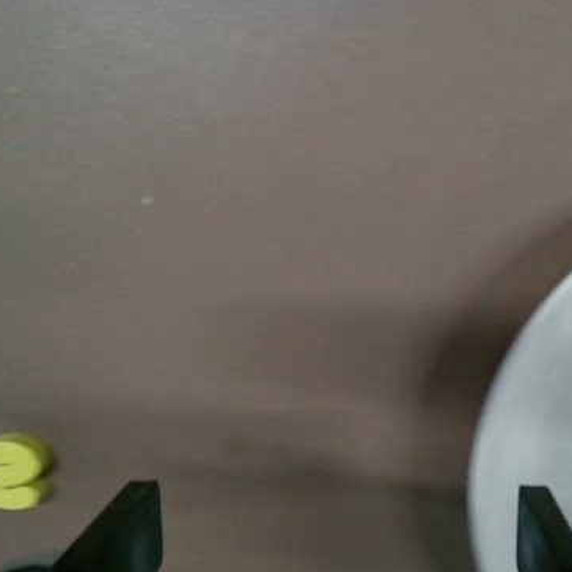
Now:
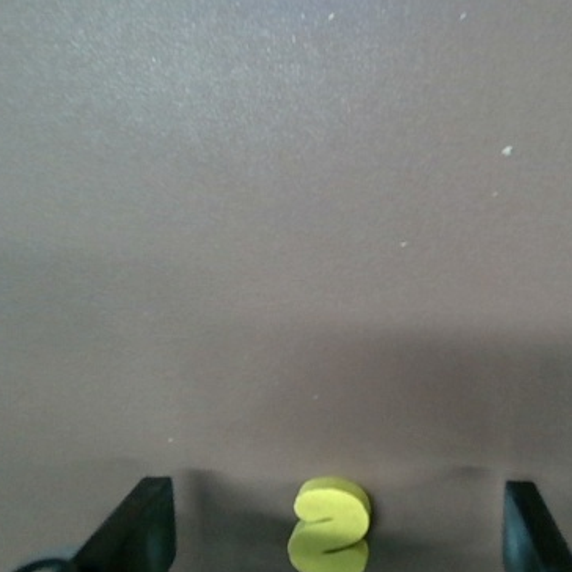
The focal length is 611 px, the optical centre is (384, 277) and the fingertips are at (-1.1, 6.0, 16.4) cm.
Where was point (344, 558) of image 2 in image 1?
[19, 493]
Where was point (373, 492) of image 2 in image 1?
[51, 445]
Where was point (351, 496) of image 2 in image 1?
[27, 448]
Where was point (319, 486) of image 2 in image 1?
[4, 439]
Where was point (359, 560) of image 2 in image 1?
[31, 494]
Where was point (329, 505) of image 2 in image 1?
[8, 454]
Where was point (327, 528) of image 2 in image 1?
[6, 471]
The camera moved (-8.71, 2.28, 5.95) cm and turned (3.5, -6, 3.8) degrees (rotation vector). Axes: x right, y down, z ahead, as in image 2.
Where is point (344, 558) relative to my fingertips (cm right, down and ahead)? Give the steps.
In image 1: (19, 493)
Lens distortion: small
With the camera's turn undone = (19, 493) rotated by (-3.5, 6, -3.8) degrees = (109, 544)
Parallax in x = 109 - 344 = -235 px
Pixels from centre = 109 - 384 = -275 px
Depth = (focal length * move right - pixels from centre * move ahead) / parallax = (611 * (-8.71) - (-275) * 5.95) / (-235) = (-5321.81 - (-1636.25)) / (-235) = -3685.56 / (-235) = 15.7 cm
Right of the camera = (x - centre x) * depth / focal length = (344 - 384) * 15.7 / 611 = -1.0 cm
Down from the camera = (y - centre y) * depth / focal length = (558 - 277) * 15.7 / 611 = 7.2 cm
From the fingertips = (right, down, depth) - fingertips = (-1.0, 7.2, 15.7) - (-1.1, 6.0, 16.4) = (0.1, 1.2, -0.7) cm
Would closing now pinch that exact spot? maybe
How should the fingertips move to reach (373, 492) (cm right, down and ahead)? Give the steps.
In image 1: (51, 445)
Lens distortion: small
With the camera's turn undone = (51, 445) rotated by (-3.5, 6, -3.8) degrees = (137, 496)
Parallax in x = 137 - 373 = -236 px
Pixels from centre = 137 - 384 = -247 px
Depth = (focal length * move right - pixels from centre * move ahead) / parallax = (611 * (-8.71) - (-247) * 5.95) / (-236) = (-5321.81 - (-1469.65)) / (-236) = -3852.16 / (-236) = 16.3 cm
Right of the camera = (x - centre x) * depth / focal length = (373 - 384) * 16.3 / 611 = -0.3 cm
Down from the camera = (y - centre y) * depth / focal length = (492 - 277) * 16.3 / 611 = 5.7 cm
From the fingertips = (right, down, depth) - fingertips = (-0.3, 5.7, 16.3) - (-1.1, 6.0, 16.4) = (0.8, -0.3, -0.1) cm
Would closing now pinch that exact spot? yes
